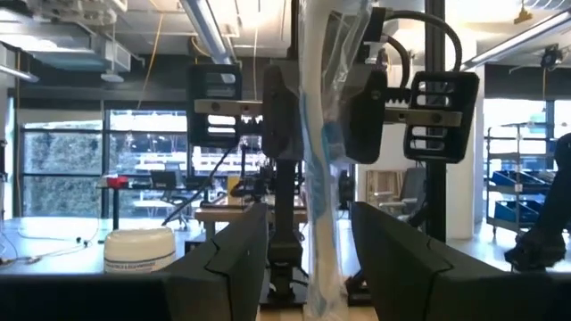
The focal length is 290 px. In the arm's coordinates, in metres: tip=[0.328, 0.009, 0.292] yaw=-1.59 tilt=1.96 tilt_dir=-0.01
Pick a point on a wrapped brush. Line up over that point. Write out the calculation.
Wrapped brush: at (320, 179)
Where the gripper would land: (314, 213)
Gap right in the image ≈ 0.002 m
Gap up in the image ≈ -0.002 m
Image right, in the arm's axes = (cos(yaw), sin(yaw)) = (cos(-1.59), sin(-1.59)) = (-0.019, -1.000)
Image up, in the arm's axes = (-sin(yaw), cos(yaw)) = (1.000, -0.019)
Move = gap right × image right + gap up × image up = 0.002 × (-0.019, -1.000) + (-0.002) × (1.000, -0.019) = (-0.002, -0.002) m
Goal = tip + move = (0.328, 0.009) + (-0.002, -0.002) = (0.326, 0.007) m
Distance to move = √((-0.002)² + (-0.002)²) = 0.003 m
Lined up already (within 0.02 m)? 0.003 < 0.02, so yes
